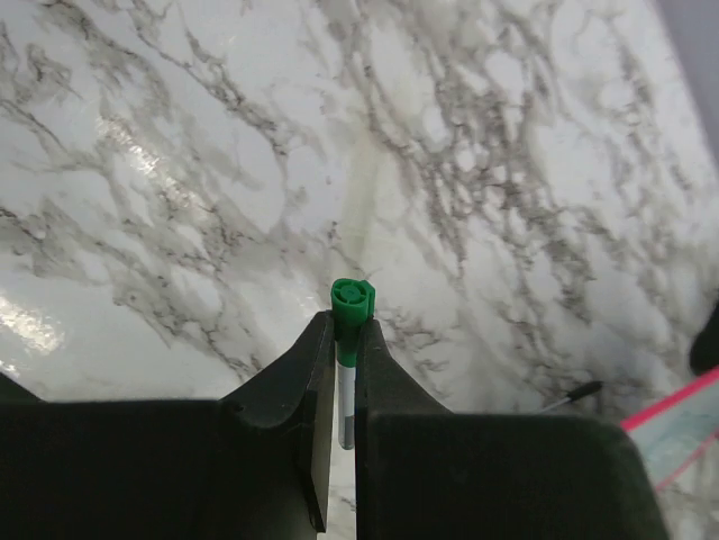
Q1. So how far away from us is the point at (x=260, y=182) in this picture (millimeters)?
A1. Approximately 320mm.

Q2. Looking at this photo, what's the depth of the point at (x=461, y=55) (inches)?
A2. Approximately 15.6in.

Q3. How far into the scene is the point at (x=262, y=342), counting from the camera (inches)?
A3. Approximately 12.9in.

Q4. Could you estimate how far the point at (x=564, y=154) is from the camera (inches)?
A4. Approximately 18.3in.

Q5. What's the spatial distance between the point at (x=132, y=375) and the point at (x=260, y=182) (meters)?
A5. Approximately 0.158m.

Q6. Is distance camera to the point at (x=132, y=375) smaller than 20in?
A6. Yes.

